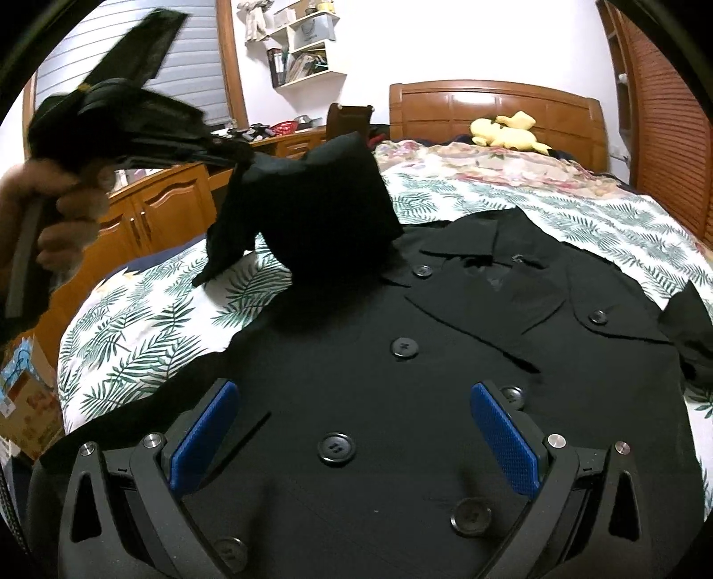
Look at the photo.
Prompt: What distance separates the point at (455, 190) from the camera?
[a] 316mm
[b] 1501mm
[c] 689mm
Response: [c]

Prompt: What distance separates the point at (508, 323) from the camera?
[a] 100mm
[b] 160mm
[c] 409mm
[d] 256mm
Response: [d]

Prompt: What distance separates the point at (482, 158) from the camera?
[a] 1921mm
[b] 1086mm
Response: [b]

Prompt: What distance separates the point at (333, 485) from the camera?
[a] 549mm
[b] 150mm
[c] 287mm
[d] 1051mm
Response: [b]

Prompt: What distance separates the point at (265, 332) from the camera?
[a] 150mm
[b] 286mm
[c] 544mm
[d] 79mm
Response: [b]

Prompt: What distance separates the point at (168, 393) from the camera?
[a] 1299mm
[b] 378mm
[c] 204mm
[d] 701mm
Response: [c]

